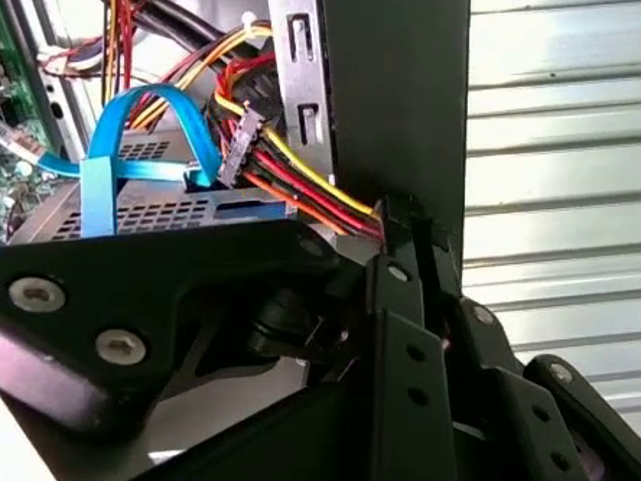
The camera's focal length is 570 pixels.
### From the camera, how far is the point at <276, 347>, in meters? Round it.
It's 0.11m away.

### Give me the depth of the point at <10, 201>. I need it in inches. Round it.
13in, roughly.

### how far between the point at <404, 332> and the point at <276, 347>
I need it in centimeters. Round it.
Around 3cm.

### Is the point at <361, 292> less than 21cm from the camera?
yes

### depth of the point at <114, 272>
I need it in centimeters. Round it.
It's 9cm away.

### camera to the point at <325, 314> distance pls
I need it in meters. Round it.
About 0.12m from the camera.

